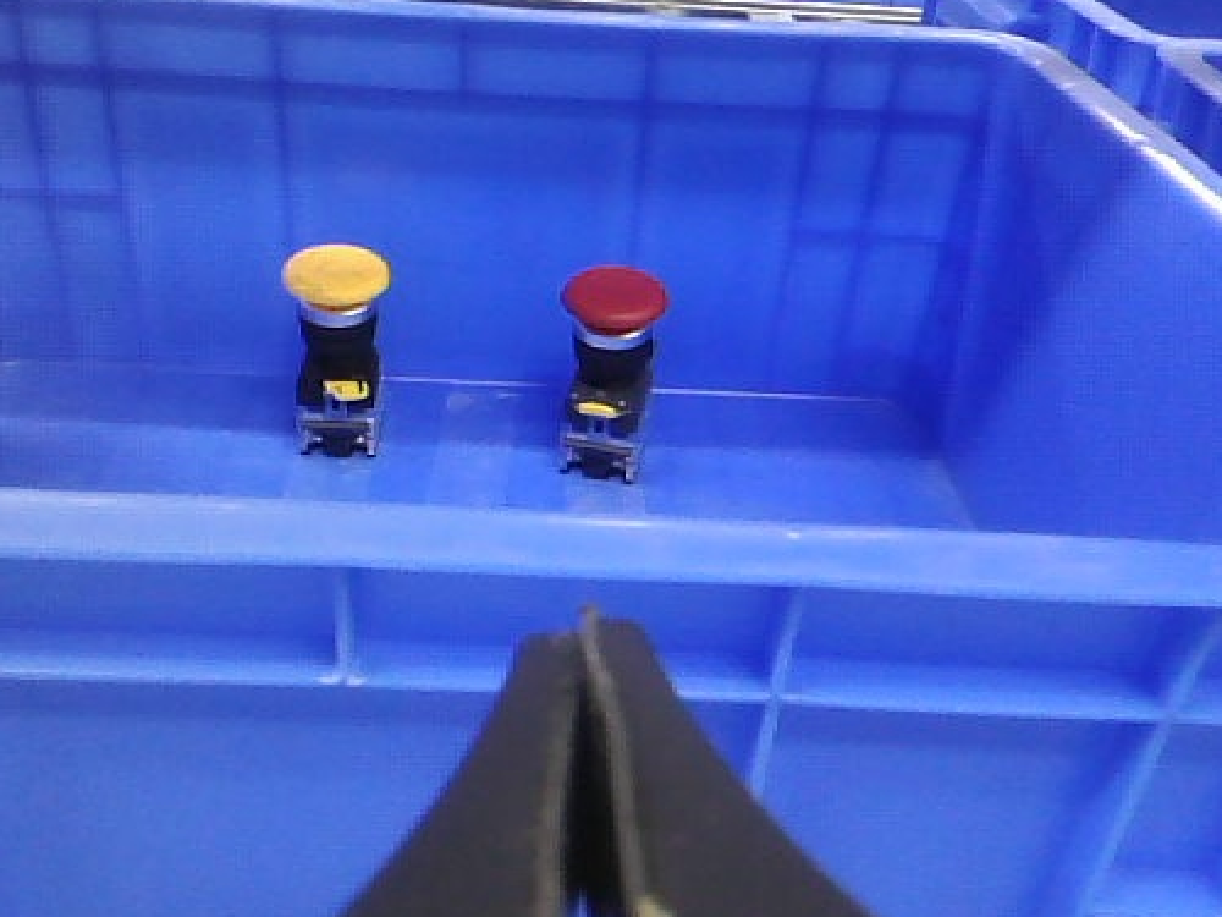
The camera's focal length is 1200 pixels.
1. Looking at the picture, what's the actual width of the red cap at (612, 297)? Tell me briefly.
3.8 centimeters, roughly.
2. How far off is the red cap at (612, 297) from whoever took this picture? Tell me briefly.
It's about 43.8 centimeters away.
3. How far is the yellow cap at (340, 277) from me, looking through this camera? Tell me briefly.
It's 43.5 centimeters away.
